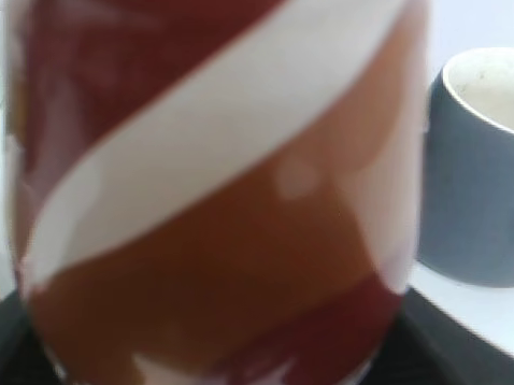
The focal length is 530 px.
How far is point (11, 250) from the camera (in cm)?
23.8
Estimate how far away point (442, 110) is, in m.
0.22
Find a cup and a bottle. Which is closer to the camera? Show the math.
Cup: pixel (491, 188), depth ≈ 20.6 cm
Bottle: pixel (145, 266), depth ≈ 6.9 cm
Compare the depths: 6.9 < 20.6
Closer to the camera: bottle
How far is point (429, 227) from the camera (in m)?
0.23
